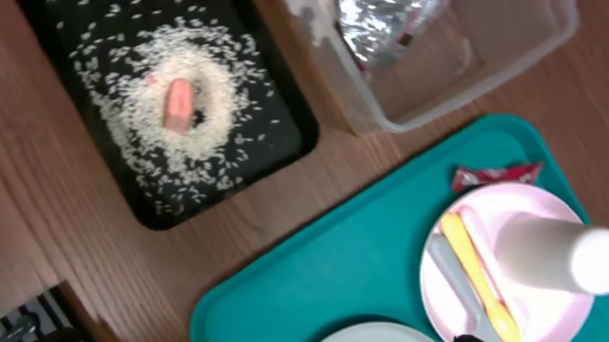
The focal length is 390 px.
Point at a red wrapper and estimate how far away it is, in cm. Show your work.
Location: (521, 173)
Endpoints: (452, 179), (537, 175)
Apparent size = √((537 − 452)² + (179 − 175)²) = 85 px
Real size ≈ 8.4 cm
Depth = focal length × real size / apparent size = 390 × 8.4 / 85 = 38.5 cm
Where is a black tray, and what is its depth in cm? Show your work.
Location: (290, 141)
Endpoints: (84, 119), (263, 22)
Apparent size = √((263 − 84)² + (119 − 22)²) = 204 px
Real size ≈ 19.8 cm
Depth = focal length × real size / apparent size = 390 × 19.8 / 204 = 37.9 cm
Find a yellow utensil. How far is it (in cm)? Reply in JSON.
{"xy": [453, 228], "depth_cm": 38.4}
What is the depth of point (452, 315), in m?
0.392
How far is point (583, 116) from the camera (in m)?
0.407
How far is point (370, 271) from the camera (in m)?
0.395
